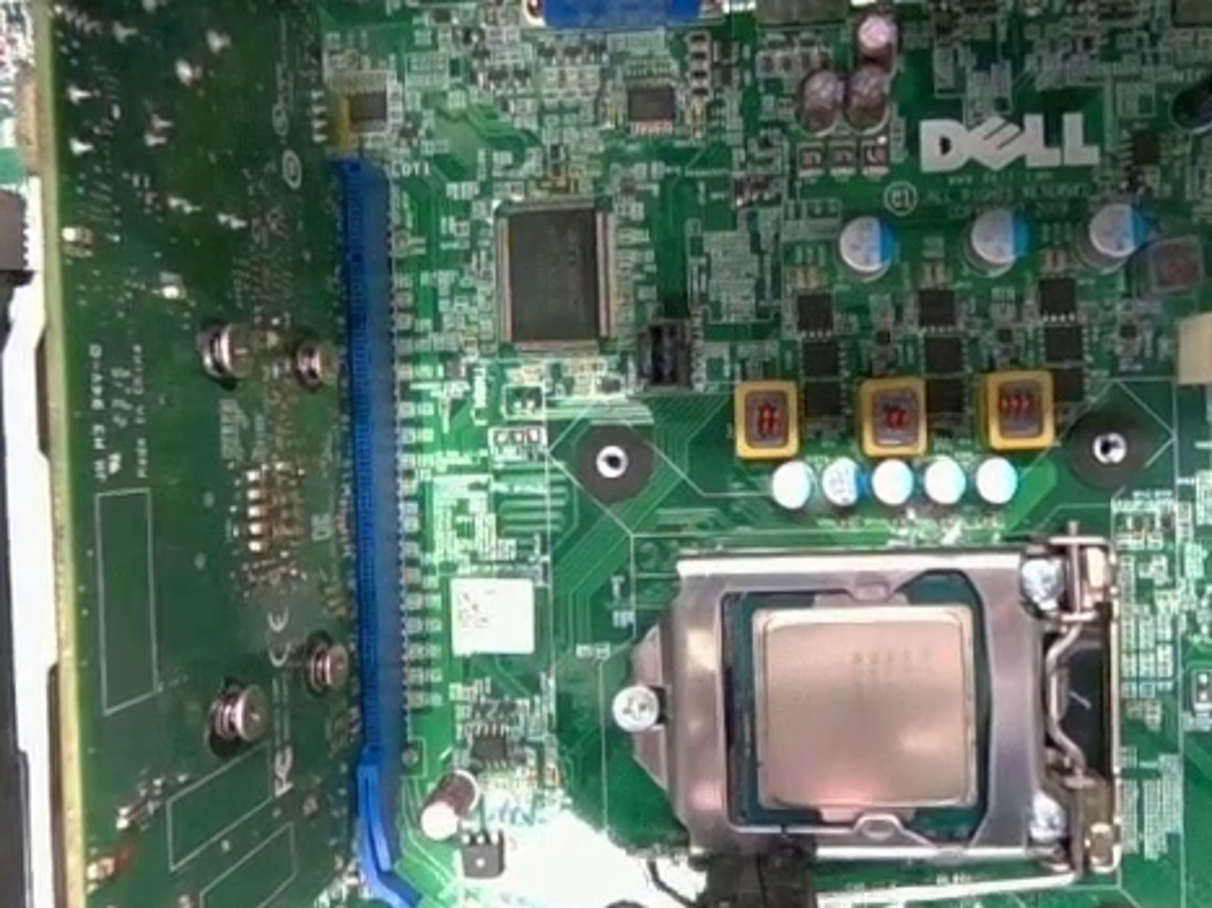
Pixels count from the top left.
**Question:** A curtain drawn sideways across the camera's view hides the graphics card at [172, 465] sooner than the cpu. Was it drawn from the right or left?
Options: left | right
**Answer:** left

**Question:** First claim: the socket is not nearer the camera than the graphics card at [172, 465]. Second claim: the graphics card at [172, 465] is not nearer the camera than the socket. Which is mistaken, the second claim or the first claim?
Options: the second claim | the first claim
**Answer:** the second claim

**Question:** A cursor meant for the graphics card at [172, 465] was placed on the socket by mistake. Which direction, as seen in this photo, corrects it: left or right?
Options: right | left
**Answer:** left

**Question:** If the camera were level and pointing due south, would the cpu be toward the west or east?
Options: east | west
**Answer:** west

